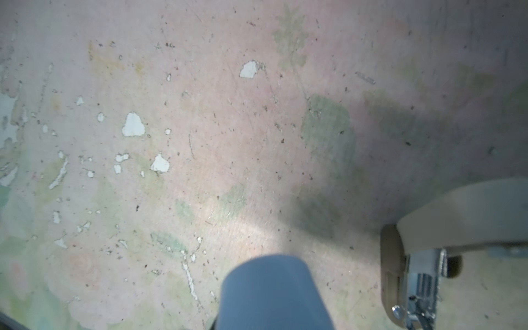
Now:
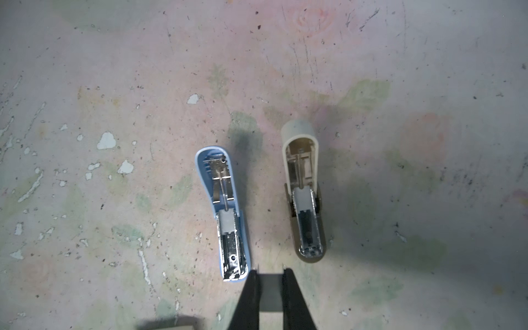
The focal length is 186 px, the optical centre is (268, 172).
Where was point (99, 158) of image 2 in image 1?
[127, 148]
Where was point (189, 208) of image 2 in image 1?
[242, 227]
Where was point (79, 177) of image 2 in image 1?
[107, 168]
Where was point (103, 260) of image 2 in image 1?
[145, 265]
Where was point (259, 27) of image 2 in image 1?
out of view
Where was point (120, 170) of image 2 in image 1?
[153, 166]
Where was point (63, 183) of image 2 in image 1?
[91, 174]
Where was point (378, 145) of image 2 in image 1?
out of view
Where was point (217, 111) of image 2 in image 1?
[286, 93]
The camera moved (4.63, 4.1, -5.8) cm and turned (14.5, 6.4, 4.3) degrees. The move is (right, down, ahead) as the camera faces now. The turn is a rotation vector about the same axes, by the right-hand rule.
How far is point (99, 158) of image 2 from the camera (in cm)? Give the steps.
In image 1: (127, 148)
Lens distortion: small
With the camera's turn undone = (127, 148) rotated by (-14.5, -6.4, -4.3) degrees = (90, 208)
Parallax in y = 208 − 158 = 50 px
Pixels from centre = 208 − 172 = 36 px
Depth = (focal length × move down − pixels from centre × move ahead) / parallax = (186 × 4.1 − 36 × (-5.8)) / 50 = (762.6 − (-208.8)) / 50 = 971.4 / 50 = 19.4 cm
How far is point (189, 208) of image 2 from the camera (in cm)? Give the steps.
In image 1: (242, 227)
Lens distortion: small
With the camera's turn undone = (242, 227) rotated by (-14.5, -6.4, -4.3) degrees = (223, 289)
Parallax in y = 289 − 208 = 81 px
Pixels from centre = 289 − 172 = 117 px
Depth = (focal length × move down − pixels from centre × move ahead) / parallax = (186 × 4.1 − 117 × (-5.8)) / 81 = (762.6 − (-678.6)) / 81 = 1441.2 / 81 = 17.8 cm
